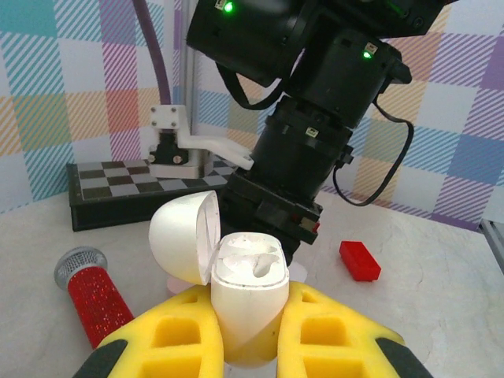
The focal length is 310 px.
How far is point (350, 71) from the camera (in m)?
0.18
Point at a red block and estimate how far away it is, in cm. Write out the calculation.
Position in the image: (363, 267)
Edges: (347, 241), (372, 281)
Span in pixels = √((372 - 347)² + (281 - 241)²) = 47 px
True span ≈ 6.6 cm
Depth = focal length × true span / span in pixels = 310 × 6.6 / 47 = 43.5 cm
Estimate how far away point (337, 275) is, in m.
0.41
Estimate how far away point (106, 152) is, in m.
0.65
